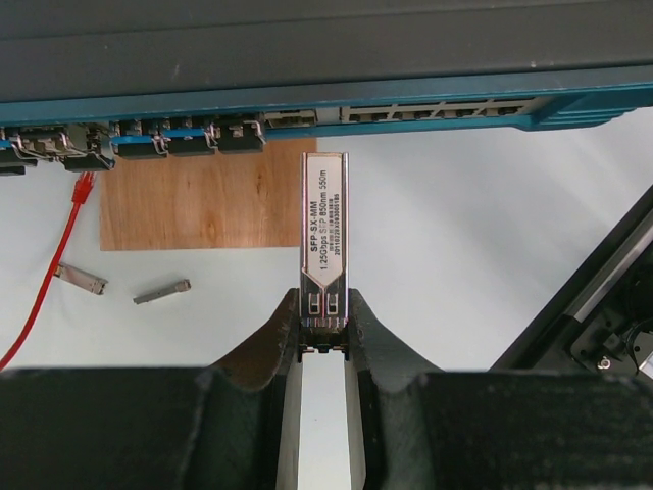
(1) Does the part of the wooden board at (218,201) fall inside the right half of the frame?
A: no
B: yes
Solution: A
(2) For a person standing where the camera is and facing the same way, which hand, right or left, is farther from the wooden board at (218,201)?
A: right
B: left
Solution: A
